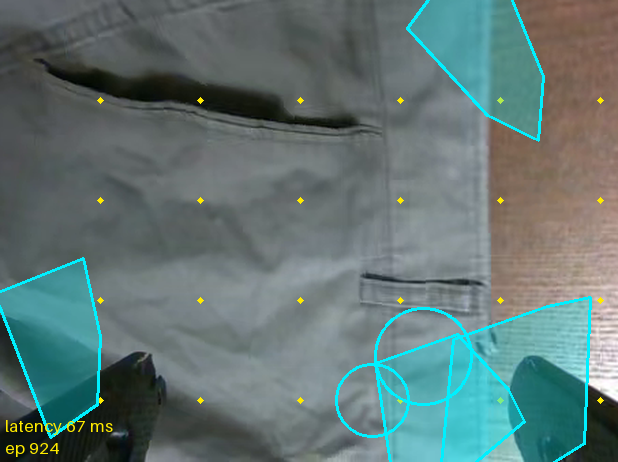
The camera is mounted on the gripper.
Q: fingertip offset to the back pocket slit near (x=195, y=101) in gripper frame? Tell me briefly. Go 2.8 inches left, 1.2 inches up and 6.2 inches forward.
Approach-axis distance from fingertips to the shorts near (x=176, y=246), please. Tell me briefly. 5.7 inches ahead.
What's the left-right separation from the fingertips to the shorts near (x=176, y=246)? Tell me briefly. It comes to 3.5 inches left.
